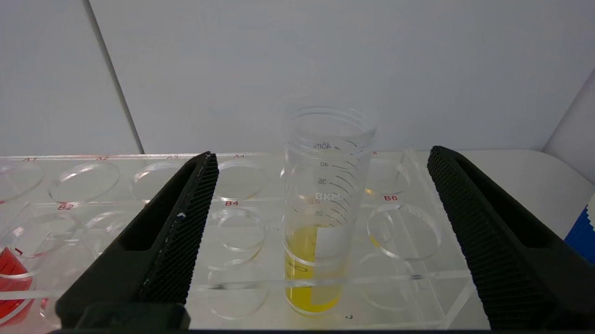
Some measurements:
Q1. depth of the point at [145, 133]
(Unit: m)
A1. about 0.267 m

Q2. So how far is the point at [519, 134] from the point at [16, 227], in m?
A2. about 0.386 m

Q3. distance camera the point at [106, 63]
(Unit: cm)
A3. about 22.8 cm

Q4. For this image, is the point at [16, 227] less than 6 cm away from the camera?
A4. nope

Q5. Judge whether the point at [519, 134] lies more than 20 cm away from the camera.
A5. yep

